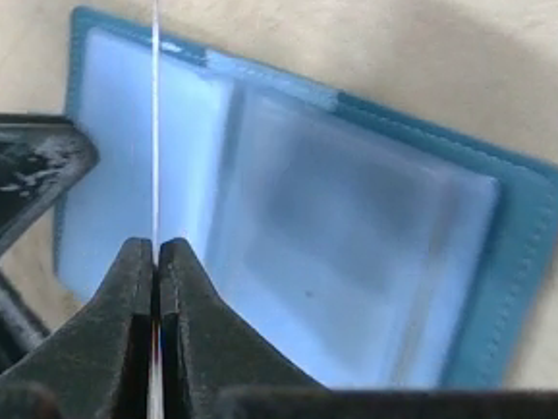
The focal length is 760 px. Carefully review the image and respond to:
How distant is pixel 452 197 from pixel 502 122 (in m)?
0.020

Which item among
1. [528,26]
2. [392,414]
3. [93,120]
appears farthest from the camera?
[93,120]

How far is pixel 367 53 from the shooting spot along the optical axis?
185 mm

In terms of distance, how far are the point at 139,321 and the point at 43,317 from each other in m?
0.221

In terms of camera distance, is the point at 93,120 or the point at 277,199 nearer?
the point at 277,199

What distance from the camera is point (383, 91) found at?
18.5cm

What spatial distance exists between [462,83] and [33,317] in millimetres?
209

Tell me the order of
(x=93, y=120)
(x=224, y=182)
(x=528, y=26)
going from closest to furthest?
(x=528, y=26), (x=224, y=182), (x=93, y=120)

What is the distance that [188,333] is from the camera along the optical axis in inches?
3.76

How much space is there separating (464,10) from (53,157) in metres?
0.112

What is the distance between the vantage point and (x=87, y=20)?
247 mm

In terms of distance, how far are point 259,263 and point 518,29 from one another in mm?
86

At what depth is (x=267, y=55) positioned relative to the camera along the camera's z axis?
204 millimetres

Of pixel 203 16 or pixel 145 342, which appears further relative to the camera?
pixel 203 16

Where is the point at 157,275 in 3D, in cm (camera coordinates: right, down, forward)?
(-2.0, 1.0, 12.1)

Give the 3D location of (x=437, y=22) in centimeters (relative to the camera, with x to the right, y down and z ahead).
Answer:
(3.5, -4.2, 17.3)

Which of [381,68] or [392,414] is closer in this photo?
[392,414]

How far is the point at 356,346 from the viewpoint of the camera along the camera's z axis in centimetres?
19.0

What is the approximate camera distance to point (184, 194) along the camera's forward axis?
22.0 centimetres

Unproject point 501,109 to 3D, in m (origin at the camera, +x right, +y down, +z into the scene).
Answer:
(0.047, -0.022, 0.169)

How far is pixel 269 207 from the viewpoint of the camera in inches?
7.85

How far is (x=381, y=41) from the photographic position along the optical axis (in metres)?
0.182

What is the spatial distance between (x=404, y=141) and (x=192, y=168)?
0.216 ft
